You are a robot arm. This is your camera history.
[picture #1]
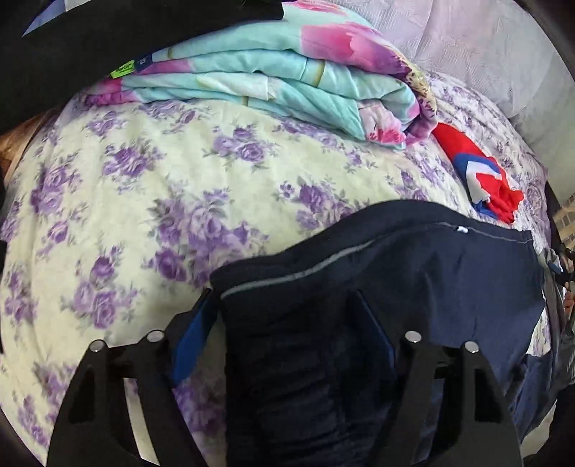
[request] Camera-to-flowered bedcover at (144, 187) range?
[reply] The distance between the camera and the flowered bedcover at (144, 187) comes out to 5.0 inches.
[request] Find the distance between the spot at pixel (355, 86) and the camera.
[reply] The spot at pixel (355, 86) is at a depth of 6.5 inches.
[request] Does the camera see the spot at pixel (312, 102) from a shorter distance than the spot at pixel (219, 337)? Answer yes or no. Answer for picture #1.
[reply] no
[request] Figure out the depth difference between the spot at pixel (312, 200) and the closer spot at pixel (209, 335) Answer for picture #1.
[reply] The distance from the camera to the spot at pixel (312, 200) exceeds that to the spot at pixel (209, 335) by 1.9 inches.
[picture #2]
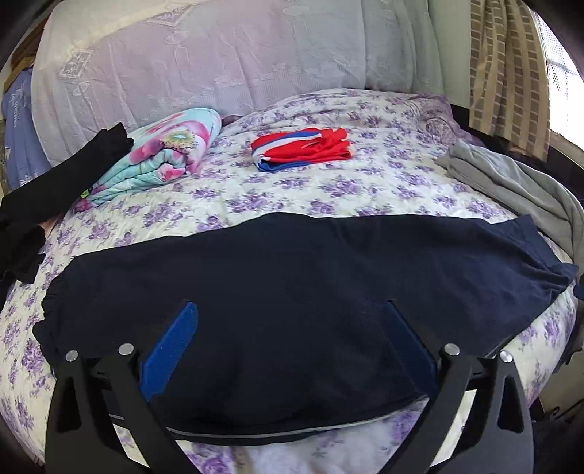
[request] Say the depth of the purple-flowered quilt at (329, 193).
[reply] The purple-flowered quilt at (329, 193) sits 14.3 inches from the camera.
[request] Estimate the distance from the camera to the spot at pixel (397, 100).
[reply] The depth of the spot at pixel (397, 100) is 27.2 inches.
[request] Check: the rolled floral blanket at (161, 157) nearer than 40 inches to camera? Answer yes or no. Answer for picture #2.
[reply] yes
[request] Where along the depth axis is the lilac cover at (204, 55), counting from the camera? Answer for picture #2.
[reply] The distance from the camera to the lilac cover at (204, 55) is 22.3 inches.
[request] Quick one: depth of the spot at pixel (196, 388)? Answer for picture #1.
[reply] The spot at pixel (196, 388) appears at a camera distance of 3.4 inches.
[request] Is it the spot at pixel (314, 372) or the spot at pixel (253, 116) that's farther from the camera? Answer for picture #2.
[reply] Of the spot at pixel (314, 372) and the spot at pixel (253, 116), the one farther from the camera is the spot at pixel (253, 116).
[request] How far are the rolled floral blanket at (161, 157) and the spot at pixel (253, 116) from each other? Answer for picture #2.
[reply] As the crow flies, the rolled floral blanket at (161, 157) to the spot at pixel (253, 116) is 16.6 inches.
